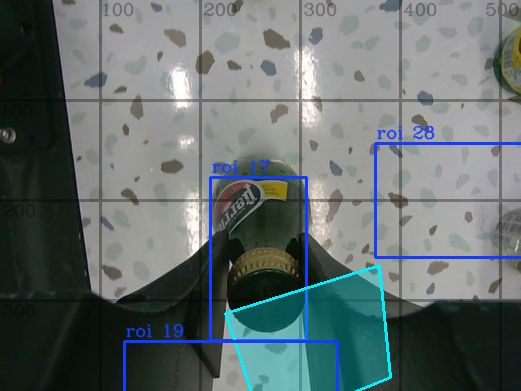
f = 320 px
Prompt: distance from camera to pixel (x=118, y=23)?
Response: 285 mm

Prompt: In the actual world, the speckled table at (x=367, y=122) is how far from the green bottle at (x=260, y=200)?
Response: 172 mm

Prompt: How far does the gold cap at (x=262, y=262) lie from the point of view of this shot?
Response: 114 mm

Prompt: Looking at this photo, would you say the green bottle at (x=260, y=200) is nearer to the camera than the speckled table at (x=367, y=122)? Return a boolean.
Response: true

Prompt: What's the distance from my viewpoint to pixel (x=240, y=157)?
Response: 292 mm

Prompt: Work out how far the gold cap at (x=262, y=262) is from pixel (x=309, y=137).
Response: 198 mm

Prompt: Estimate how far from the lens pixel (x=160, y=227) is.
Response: 296 mm

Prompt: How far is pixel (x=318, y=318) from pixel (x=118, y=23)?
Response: 312 mm

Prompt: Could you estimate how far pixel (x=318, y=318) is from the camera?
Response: 88 mm

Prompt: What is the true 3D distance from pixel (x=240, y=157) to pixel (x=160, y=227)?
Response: 98 mm

